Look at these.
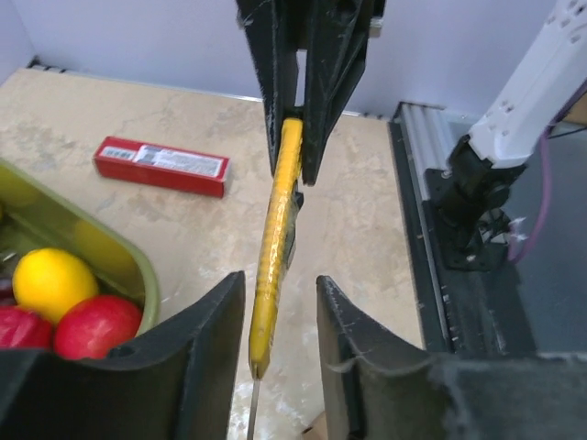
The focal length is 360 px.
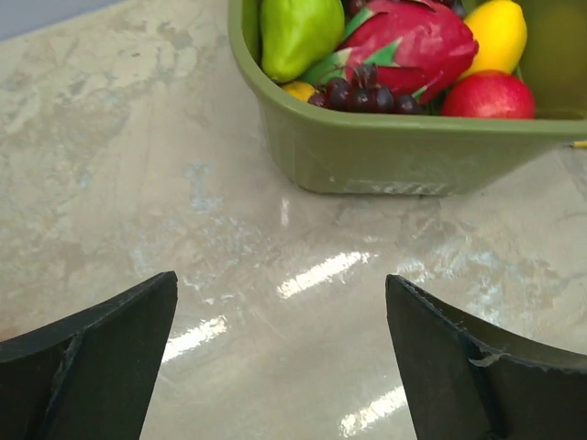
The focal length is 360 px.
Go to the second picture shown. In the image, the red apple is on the right.
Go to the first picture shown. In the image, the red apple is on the left.
